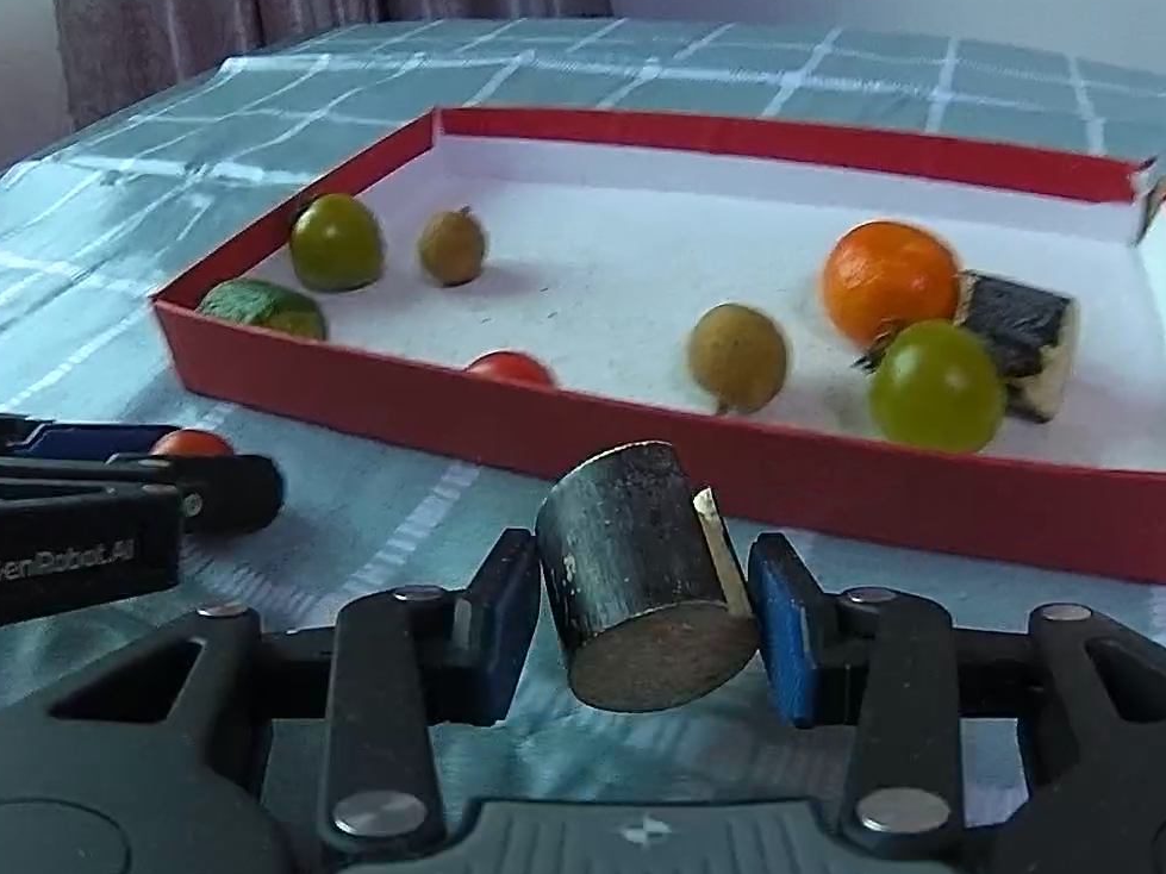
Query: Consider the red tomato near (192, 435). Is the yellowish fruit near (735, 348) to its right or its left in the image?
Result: right
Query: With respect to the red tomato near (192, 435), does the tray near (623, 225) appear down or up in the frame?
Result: up
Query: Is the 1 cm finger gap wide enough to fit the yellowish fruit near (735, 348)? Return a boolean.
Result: false
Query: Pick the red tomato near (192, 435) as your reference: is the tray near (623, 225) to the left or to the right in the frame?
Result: right
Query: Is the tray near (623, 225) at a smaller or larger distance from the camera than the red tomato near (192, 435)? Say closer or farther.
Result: farther
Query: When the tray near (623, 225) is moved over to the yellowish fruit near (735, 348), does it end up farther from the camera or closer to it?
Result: closer
